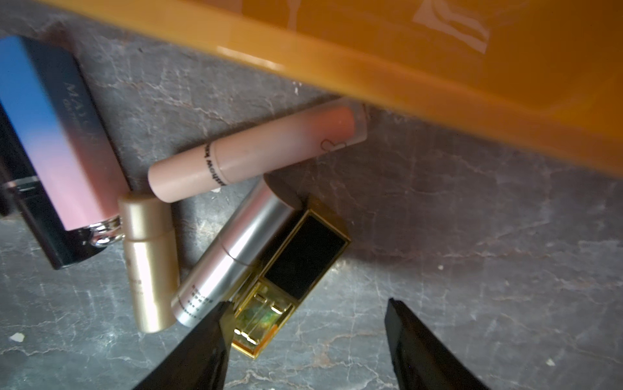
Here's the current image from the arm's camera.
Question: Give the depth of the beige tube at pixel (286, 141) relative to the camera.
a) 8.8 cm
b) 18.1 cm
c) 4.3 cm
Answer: a

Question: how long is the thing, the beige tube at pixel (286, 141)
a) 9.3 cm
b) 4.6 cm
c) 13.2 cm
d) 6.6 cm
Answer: a

